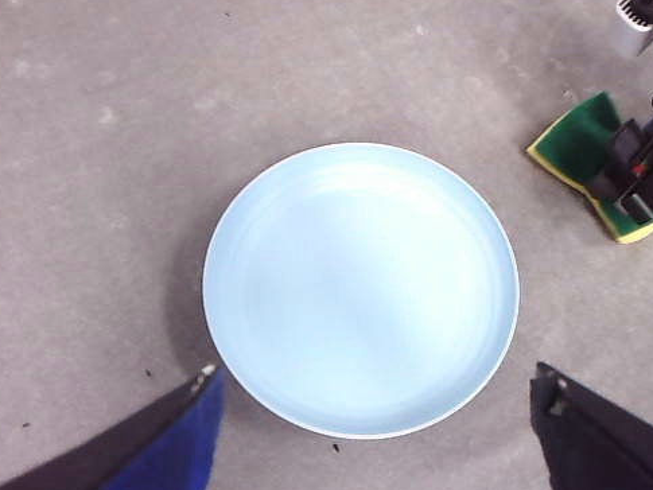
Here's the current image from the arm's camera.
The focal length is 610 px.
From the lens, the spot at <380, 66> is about 19.5 inches away.
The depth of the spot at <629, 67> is 19.5 inches.
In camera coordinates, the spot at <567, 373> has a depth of 15.2 inches.
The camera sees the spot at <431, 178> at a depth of 16.8 inches.
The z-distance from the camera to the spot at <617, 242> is 16.8 inches.
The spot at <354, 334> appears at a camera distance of 15.5 inches.
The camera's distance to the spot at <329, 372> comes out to 15.1 inches.
